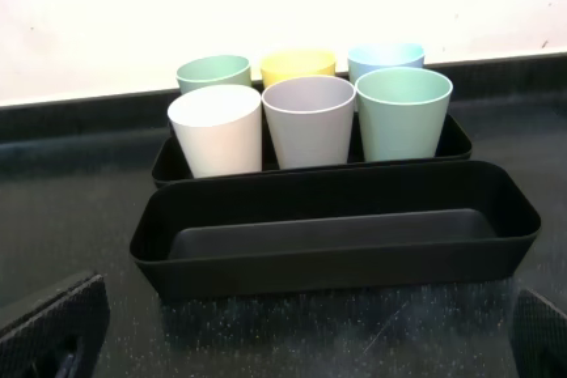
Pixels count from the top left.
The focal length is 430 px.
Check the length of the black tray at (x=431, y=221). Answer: about 27.1cm
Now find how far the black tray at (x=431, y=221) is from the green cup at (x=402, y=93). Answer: about 12.2cm
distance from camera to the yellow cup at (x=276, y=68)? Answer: about 44.0cm
